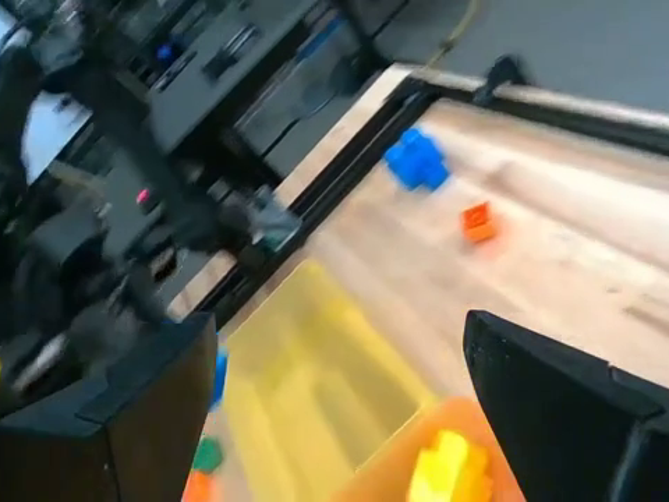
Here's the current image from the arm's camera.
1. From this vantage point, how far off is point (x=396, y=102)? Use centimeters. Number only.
72.2
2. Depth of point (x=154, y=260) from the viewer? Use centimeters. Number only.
41.2
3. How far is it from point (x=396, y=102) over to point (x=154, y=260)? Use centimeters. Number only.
47.4
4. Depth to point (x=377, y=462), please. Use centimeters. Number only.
35.9
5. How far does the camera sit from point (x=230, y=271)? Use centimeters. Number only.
75.1
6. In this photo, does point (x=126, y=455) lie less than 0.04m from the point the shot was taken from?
nope
